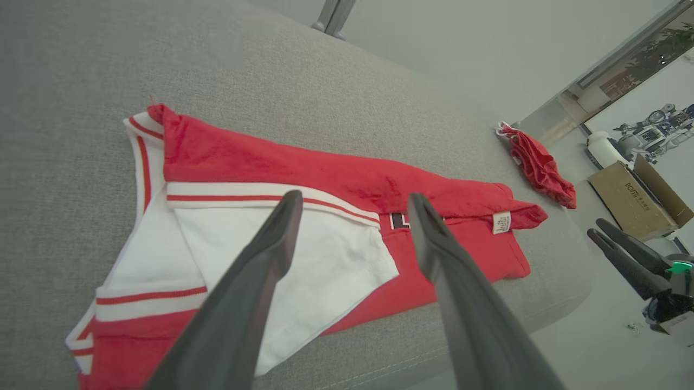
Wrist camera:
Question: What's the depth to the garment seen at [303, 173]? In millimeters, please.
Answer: 212

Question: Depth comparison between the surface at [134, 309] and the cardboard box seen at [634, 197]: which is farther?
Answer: cardboard box seen at [634, 197]

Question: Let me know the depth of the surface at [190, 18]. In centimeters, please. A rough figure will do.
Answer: 28

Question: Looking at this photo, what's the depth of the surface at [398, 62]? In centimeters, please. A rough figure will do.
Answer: 88

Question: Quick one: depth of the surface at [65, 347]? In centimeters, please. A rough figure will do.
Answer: 13

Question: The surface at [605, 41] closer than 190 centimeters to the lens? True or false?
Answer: True.

